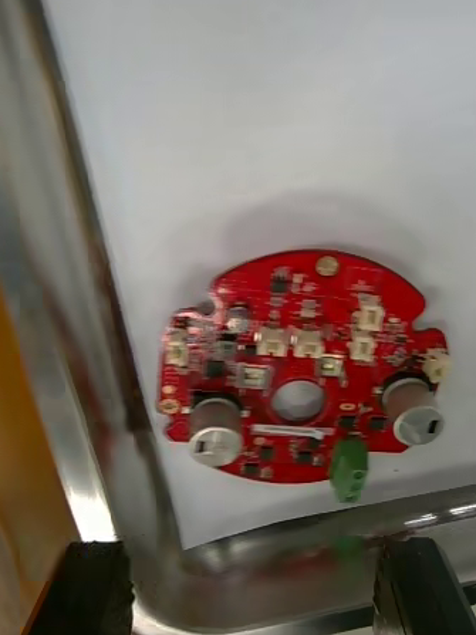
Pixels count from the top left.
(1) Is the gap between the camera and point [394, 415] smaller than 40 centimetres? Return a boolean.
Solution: true
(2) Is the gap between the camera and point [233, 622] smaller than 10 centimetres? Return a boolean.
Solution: false
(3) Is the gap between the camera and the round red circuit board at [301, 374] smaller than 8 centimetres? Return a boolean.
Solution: false
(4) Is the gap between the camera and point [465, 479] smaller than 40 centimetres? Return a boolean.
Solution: true
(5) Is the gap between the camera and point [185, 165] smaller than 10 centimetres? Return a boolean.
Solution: false
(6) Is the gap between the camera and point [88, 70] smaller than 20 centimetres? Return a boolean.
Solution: true
